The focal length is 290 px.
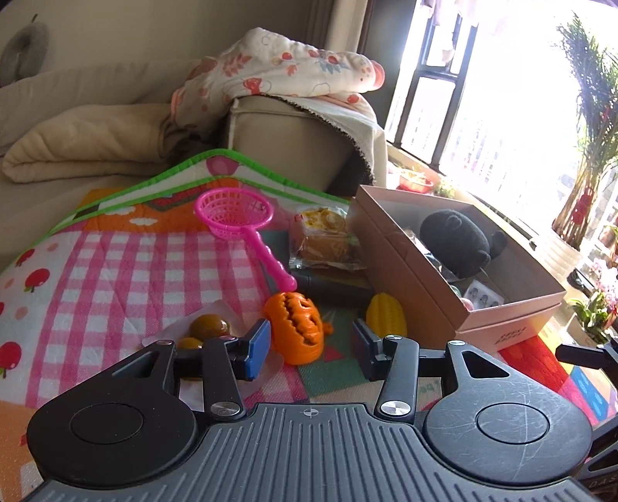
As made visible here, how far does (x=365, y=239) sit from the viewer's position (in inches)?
11.55

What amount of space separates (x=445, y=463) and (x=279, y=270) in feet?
0.640

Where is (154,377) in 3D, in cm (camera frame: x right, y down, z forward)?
(-4.3, 3.4, 6.7)

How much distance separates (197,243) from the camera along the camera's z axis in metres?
0.278

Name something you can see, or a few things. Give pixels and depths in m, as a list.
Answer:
- pink strainer (236, 212): 0.300 m
- box (406, 263): 0.228 m
- bread packet (325, 239): 0.274 m
- yellow corn toy (386, 317): 0.210 m
- orange pumpkin toy (297, 328): 0.188 m

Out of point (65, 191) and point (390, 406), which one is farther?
point (65, 191)

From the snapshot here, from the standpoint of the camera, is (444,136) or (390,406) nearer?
(390,406)

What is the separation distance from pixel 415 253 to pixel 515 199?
236.0 centimetres

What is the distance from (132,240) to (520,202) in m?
2.503

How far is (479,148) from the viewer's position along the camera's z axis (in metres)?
2.127

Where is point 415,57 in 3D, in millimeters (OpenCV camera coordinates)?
(1196, -2249, 2557)

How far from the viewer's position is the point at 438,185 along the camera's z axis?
2.248 metres

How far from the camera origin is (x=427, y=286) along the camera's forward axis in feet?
0.659

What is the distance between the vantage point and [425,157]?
2.745 m

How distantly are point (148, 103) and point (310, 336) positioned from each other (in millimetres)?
947

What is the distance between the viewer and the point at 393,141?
3200 mm

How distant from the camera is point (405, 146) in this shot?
119.88 inches

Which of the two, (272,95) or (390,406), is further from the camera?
(272,95)
